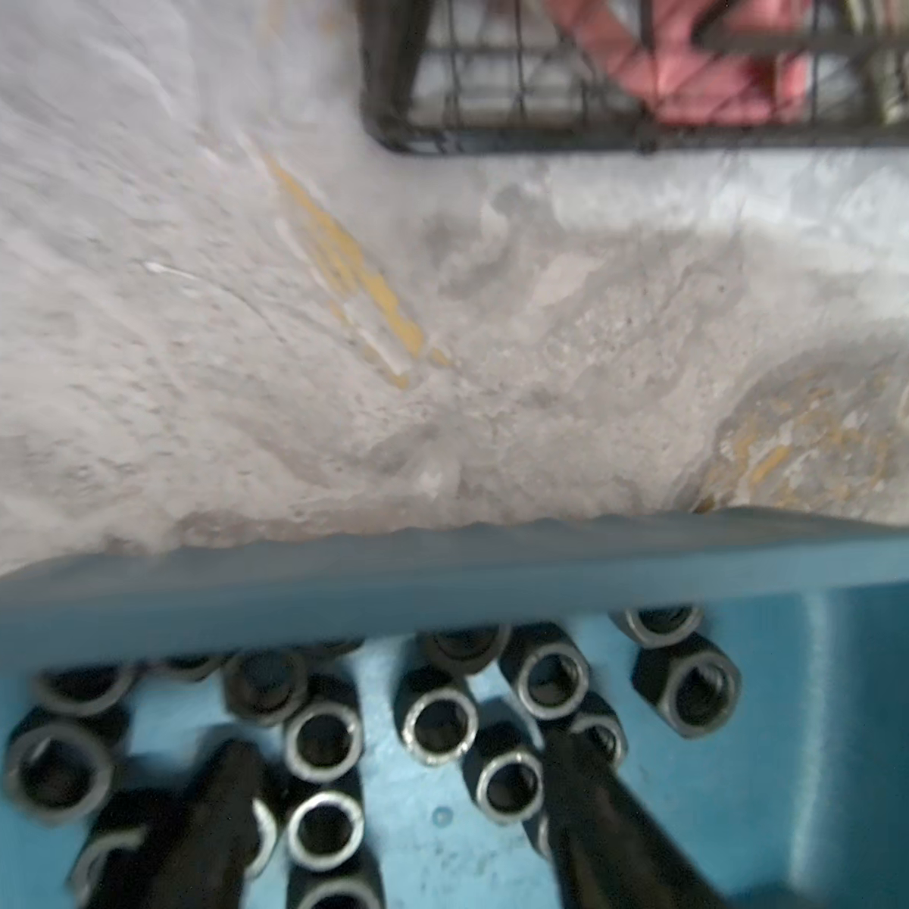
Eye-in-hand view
Measured across, the nut at [688, 679] comes to 2.3 centimetres.
The z-distance from the camera to the nut at [688, 679] is 12.7 centimetres.
